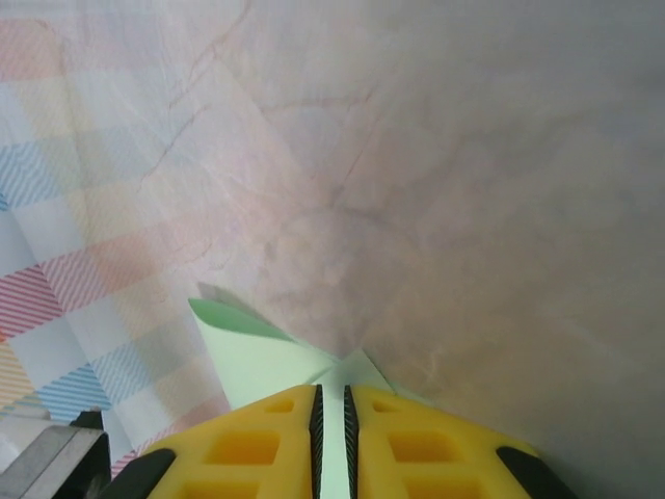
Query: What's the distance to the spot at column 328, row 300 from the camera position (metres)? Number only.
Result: 0.087
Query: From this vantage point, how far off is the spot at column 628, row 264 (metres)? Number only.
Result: 0.044
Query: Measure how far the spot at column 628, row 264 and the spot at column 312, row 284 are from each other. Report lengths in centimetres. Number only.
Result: 5.8
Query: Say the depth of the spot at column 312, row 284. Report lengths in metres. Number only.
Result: 0.089
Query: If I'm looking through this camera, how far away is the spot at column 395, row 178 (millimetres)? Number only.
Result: 62
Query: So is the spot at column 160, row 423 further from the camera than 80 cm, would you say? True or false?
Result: false
